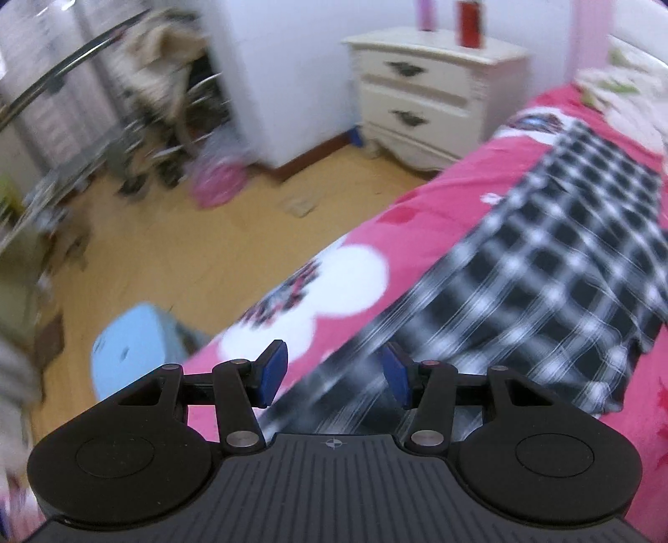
[INFO] depth at the spot at pixel (346, 199): 1127 mm.
[INFO] the spot at pixel (92, 313) or the spot at pixel (440, 88) in front: The spot at pixel (440, 88).
[INFO] the spot at pixel (271, 303) camera depth: 303 mm.
[INFO] distance camera to the spot at pixel (150, 43): 748 mm.
[INFO] the spot at pixel (484, 336) distance from lens: 235 mm.
